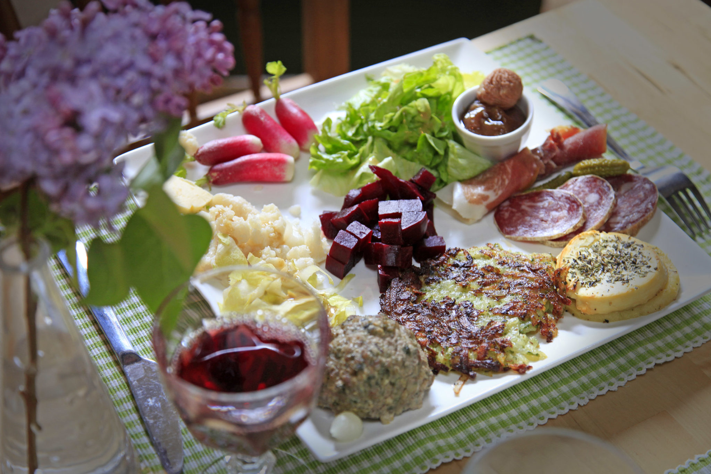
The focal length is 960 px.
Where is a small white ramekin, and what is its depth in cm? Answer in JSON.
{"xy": [491, 143], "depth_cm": 60.2}
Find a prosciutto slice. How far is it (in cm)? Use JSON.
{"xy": [523, 170], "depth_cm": 60.0}
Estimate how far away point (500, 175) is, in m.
0.598
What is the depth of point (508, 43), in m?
0.706
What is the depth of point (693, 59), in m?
0.685
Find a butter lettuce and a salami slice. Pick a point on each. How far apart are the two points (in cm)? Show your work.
Butter lettuce: at (396, 130), depth ≈ 62.7 cm
Salami slice: at (540, 215), depth ≈ 57.8 cm
Gap across the image ≈ 10.1 cm
Depth gap = 62.7 - 57.8 = 4.9 cm
Total distance = √(gap across the image² + depth gap²) = √(10.1² + 4.9²) = 11.2 cm
